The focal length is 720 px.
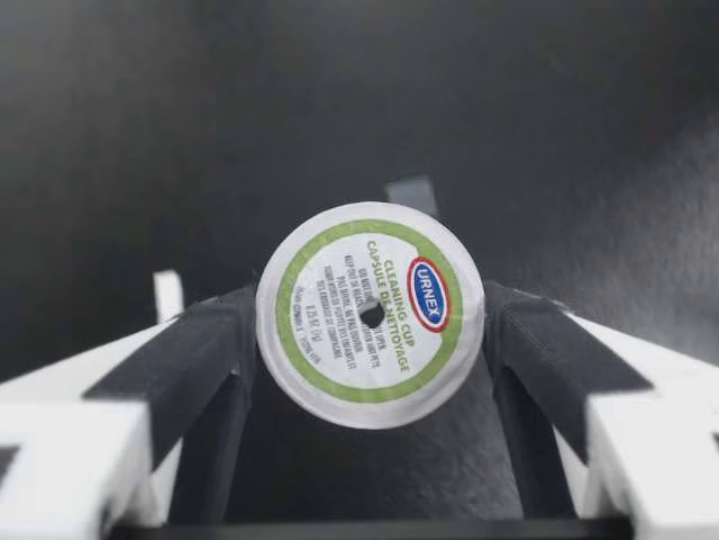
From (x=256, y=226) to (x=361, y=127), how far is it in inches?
2.41

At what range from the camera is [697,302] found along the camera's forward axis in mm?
274

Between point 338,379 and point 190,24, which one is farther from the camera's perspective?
point 190,24

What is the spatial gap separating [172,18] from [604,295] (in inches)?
8.78

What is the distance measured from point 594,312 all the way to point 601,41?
0.407 ft

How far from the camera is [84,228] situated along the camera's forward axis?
29.0 centimetres

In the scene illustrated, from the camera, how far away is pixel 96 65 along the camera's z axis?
0.32m

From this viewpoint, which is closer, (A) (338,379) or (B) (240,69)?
(A) (338,379)

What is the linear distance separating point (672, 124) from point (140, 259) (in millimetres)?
225

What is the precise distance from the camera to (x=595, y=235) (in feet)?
0.93

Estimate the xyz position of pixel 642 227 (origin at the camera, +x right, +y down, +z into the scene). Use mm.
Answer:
(103, -15, 285)

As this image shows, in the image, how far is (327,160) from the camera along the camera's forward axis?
0.977 ft

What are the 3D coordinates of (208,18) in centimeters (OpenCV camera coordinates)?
(-7.8, -11.1, 32.2)

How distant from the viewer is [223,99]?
30.9cm

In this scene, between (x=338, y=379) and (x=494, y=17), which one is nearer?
(x=338, y=379)

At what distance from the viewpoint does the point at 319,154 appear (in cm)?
29.9

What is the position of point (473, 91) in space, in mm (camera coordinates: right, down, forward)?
(39, -75, 307)

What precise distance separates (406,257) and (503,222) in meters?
0.17

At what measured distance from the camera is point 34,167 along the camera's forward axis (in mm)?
300

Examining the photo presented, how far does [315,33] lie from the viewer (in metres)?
0.32

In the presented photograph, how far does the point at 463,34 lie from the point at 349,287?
22.3 centimetres
